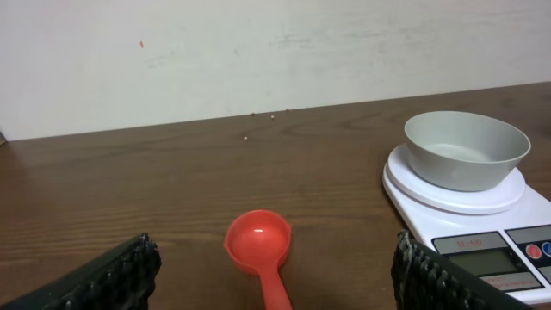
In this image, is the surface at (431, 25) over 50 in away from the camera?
No
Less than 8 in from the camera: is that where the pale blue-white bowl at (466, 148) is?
No
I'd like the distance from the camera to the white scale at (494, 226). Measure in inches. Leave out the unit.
11
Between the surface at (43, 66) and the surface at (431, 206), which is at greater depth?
surface at (43, 66)
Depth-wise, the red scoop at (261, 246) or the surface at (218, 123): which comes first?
red scoop at (261, 246)
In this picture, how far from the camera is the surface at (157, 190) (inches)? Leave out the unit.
16
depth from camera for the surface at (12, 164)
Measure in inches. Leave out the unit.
20
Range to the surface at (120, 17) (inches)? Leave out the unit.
20
